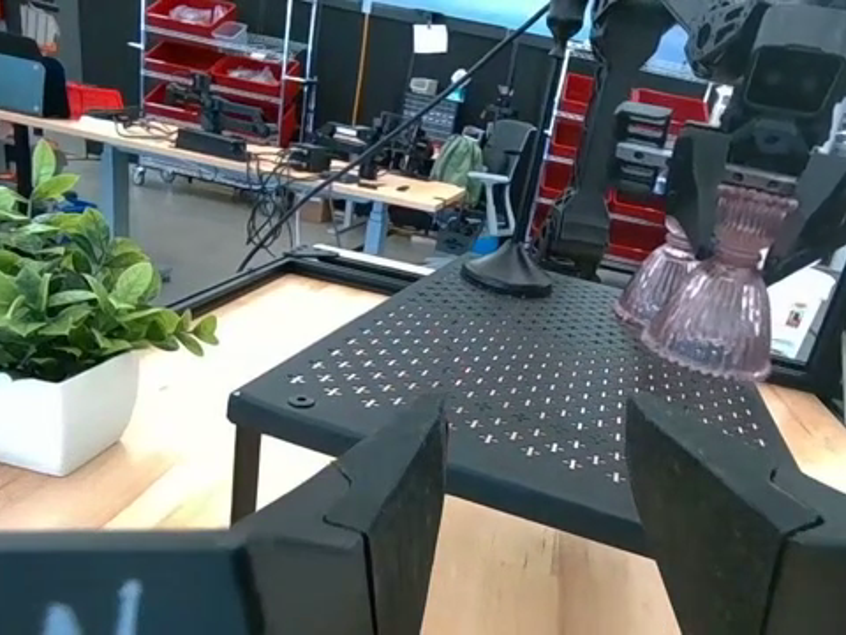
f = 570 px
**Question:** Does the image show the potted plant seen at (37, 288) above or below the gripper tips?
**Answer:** Above

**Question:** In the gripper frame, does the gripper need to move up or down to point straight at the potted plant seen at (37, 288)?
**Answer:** Down

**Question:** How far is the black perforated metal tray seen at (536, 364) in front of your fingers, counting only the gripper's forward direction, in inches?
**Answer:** 6.7 in

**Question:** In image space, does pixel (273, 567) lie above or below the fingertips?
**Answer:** Below

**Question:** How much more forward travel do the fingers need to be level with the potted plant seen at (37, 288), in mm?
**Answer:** 176 mm

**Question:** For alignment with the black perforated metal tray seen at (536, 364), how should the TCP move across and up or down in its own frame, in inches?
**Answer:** 0.6 in to the right; 2.5 in down

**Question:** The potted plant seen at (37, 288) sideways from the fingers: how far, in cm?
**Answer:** 23.8 cm to the left

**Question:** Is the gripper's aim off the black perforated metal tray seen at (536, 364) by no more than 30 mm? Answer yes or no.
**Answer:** No

